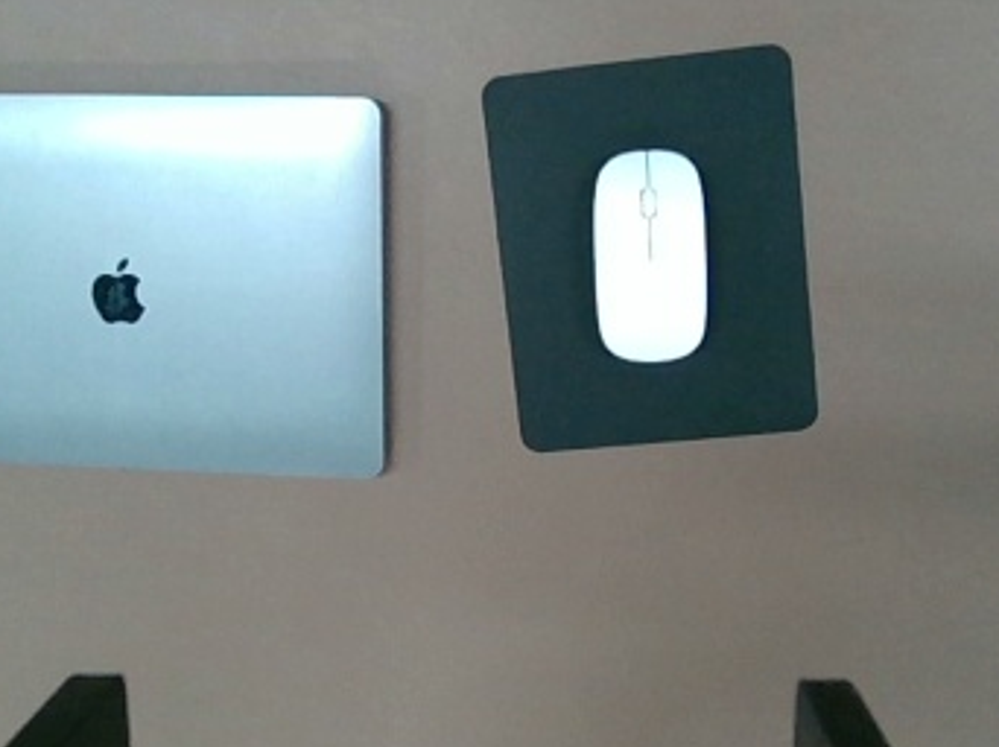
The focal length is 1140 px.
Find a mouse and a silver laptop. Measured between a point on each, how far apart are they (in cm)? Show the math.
Mouse: at (649, 194), depth ≈ 59.3 cm
Silver laptop: at (109, 281), depth ≈ 63.4 cm
Gap in the image plane ≈ 30.2 cm
Depth gap = 63.4 - 59.3 = 4.1 cm
Total distance = sqrt(gap in the image plane^2 + depth gap^2) = sqrt(30.2^2 + 4.1^2) = 30.5 cm
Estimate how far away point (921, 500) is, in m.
0.625
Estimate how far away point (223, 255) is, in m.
0.626
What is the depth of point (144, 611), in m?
0.673
